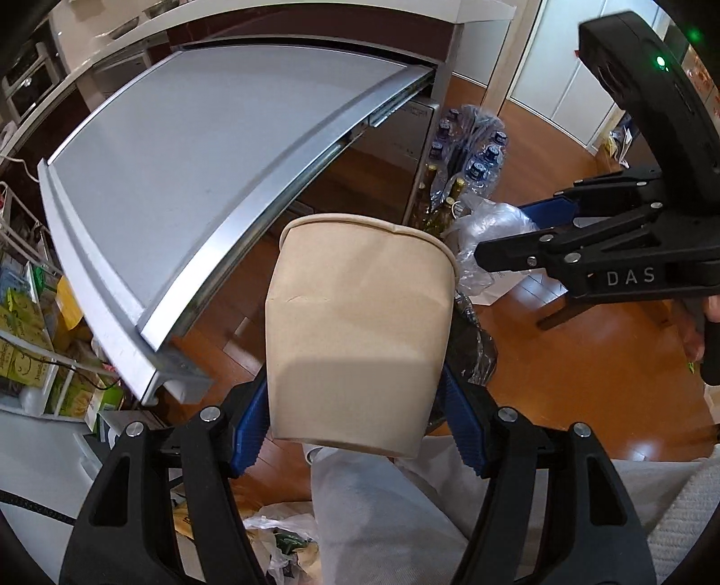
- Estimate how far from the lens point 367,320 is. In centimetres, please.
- 9.2 centimetres.
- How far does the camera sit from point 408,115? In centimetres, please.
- 29.3 centimetres.
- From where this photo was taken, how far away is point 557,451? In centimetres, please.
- 5.8 centimetres.
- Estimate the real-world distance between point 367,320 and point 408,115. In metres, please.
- 0.314 metres.
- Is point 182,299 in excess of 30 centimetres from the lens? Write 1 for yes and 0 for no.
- 0
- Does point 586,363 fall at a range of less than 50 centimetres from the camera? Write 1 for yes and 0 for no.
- 0
